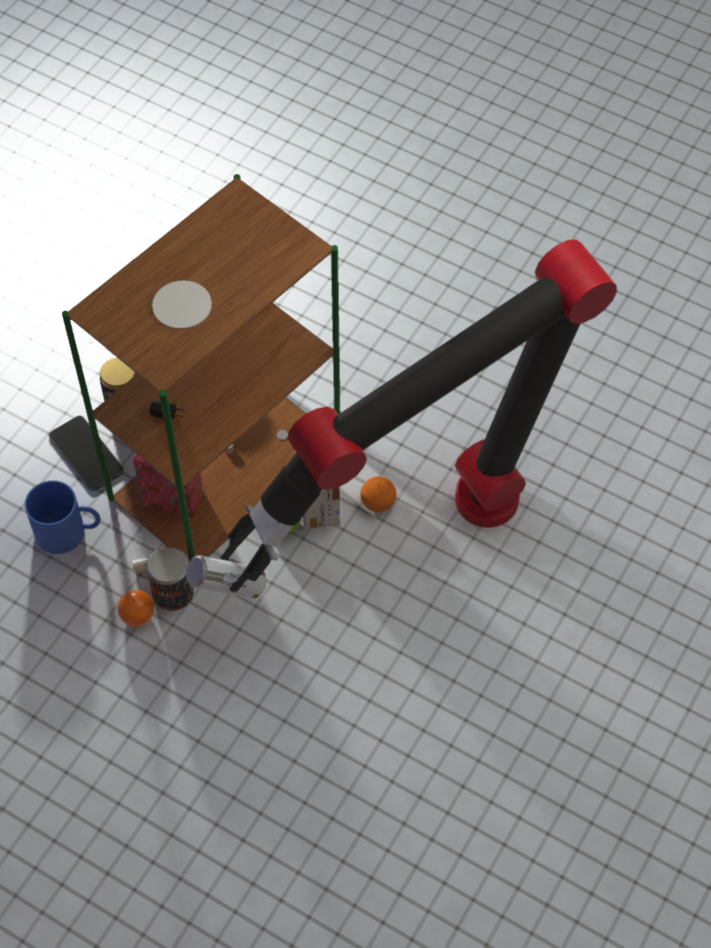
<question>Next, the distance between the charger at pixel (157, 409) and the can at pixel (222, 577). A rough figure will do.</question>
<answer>0.3 m</answer>
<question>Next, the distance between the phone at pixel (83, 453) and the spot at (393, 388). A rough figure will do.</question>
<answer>0.8 m</answer>
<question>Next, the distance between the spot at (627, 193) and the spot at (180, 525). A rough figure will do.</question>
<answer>1.2 m</answer>
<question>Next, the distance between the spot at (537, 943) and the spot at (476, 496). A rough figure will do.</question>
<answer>0.8 m</answer>
